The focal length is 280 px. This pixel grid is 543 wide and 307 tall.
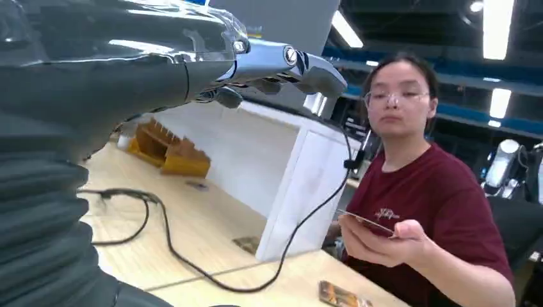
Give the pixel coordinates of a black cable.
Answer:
[167,224]

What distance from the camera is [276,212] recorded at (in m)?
0.417

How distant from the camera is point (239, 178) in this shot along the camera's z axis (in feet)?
2.357

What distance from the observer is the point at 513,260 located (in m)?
0.583

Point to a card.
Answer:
(366,221)

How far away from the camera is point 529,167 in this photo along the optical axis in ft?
4.669

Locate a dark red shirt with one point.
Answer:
[426, 211]

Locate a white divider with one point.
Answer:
(301, 185)
